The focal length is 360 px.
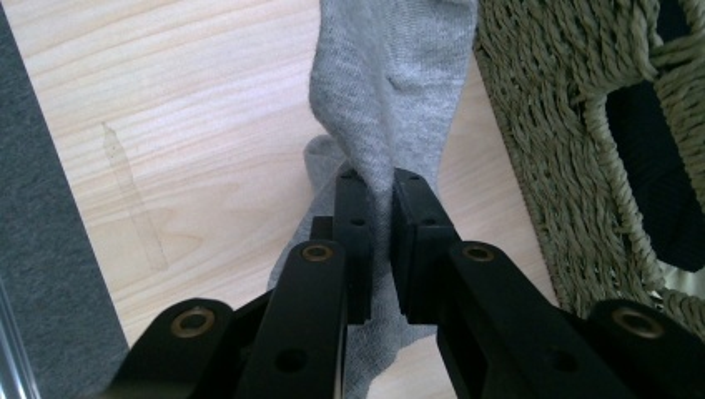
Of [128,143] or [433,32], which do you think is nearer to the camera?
[433,32]

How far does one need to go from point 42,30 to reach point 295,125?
0.15 meters

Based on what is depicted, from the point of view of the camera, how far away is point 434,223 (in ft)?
0.28

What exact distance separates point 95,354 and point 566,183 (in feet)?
3.28

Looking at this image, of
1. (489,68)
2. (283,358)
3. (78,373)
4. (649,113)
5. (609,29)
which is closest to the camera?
(283,358)

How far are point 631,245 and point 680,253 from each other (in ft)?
0.22

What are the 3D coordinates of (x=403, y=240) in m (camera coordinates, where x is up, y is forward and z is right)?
(-0.010, 0.090, 0.013)

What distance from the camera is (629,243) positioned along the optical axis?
5.73 inches

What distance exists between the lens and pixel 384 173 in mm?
106

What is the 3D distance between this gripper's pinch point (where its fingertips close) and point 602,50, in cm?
9.5

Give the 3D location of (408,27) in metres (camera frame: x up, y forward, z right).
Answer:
(0.060, 0.126, 0.019)

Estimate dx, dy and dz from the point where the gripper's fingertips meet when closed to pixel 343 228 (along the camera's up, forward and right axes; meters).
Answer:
(-0.005, -0.026, -0.012)

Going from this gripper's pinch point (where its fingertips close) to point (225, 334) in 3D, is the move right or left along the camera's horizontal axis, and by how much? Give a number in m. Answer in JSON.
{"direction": "left", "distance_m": 0.031}

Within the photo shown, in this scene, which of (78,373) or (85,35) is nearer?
(85,35)

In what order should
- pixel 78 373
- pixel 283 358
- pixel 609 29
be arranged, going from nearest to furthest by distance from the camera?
pixel 283 358
pixel 609 29
pixel 78 373

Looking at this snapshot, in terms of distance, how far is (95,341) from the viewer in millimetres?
808

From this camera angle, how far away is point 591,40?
0.419ft

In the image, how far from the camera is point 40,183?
0.81m

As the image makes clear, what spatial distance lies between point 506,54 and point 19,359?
3.625 feet

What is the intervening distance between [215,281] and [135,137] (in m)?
0.09

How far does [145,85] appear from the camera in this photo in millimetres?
204

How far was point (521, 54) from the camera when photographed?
17.0cm

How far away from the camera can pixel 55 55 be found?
20.2cm

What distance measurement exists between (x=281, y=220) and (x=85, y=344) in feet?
2.90

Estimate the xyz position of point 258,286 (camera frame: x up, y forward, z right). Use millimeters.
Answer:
(-49, 205, -53)

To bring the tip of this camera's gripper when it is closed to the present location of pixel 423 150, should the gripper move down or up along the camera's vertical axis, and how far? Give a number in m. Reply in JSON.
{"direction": "up", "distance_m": 0.021}

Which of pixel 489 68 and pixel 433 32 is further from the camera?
pixel 489 68
